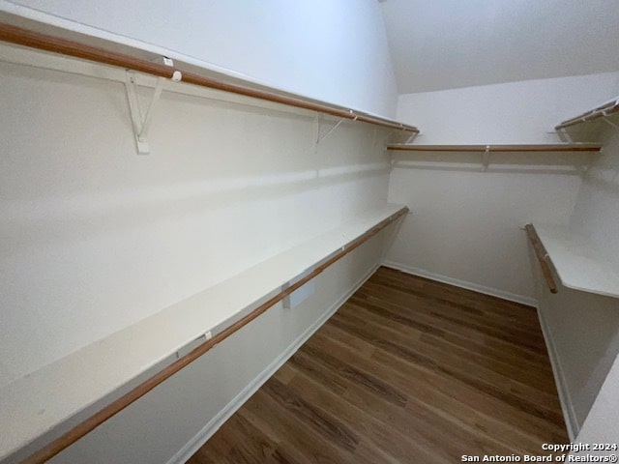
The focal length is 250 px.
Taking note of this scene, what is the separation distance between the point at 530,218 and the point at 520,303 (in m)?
0.87

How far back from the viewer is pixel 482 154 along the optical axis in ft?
7.95

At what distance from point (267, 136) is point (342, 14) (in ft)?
3.32

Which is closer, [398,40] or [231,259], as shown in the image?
[231,259]

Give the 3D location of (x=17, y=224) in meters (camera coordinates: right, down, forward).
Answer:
(-0.73, -0.02, 0.62)

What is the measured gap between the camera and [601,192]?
66.6 inches

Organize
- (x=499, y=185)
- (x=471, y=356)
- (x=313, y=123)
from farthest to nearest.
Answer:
(x=499, y=185), (x=471, y=356), (x=313, y=123)

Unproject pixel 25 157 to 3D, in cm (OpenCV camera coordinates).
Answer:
(-70, -18, 62)

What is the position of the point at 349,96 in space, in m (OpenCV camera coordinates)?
(0.29, -0.98, 1.81)

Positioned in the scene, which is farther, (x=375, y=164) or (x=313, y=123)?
(x=375, y=164)

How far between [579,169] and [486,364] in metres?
1.80

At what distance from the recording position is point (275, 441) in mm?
1291

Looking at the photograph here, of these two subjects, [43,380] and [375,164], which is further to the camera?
[375,164]

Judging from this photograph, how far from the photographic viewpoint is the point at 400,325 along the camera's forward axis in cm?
217

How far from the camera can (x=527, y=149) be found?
202 centimetres

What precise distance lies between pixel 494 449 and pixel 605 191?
5.66ft

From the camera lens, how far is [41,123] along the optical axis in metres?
0.63

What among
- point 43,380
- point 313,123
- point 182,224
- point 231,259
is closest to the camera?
point 43,380

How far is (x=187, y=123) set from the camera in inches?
36.4

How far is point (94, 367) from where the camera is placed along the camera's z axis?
706 millimetres

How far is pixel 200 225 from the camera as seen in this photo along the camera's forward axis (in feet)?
3.44

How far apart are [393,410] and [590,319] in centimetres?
124

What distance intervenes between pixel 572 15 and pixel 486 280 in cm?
220
